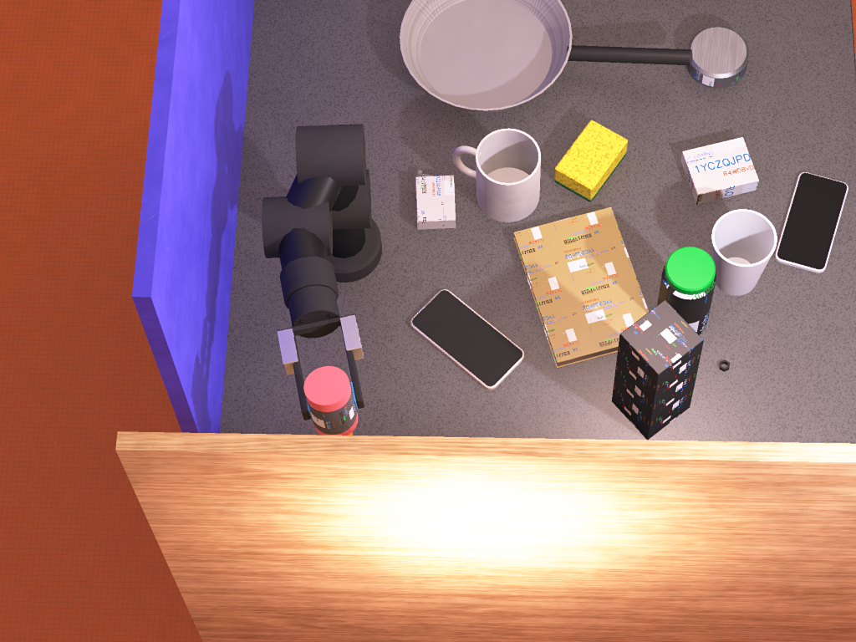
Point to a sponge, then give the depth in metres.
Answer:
(590, 160), 2.775 metres

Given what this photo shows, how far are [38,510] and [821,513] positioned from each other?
1.739m

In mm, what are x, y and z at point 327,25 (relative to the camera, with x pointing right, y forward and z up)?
(-144, 2928, 421)

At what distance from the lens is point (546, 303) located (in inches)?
106.61

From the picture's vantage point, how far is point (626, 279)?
271.9 centimetres

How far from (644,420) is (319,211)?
48.9cm

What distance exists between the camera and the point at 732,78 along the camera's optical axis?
111.82 inches

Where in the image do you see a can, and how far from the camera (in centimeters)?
(718,57), 284.3 centimeters

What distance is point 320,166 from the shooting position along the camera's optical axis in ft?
8.210

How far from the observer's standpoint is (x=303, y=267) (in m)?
2.470

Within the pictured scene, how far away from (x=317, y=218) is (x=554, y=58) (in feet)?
1.773

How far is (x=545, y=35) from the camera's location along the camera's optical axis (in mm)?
2904

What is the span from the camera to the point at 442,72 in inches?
113.52

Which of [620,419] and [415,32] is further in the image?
[415,32]

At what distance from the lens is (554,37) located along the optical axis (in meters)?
2.891

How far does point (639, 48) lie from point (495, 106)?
21.5cm

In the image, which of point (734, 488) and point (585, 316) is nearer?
point (734, 488)

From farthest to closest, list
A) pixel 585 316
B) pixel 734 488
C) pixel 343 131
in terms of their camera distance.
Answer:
pixel 585 316 > pixel 343 131 > pixel 734 488

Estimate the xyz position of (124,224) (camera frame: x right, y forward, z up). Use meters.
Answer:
(-0.555, 3.763, 0.177)
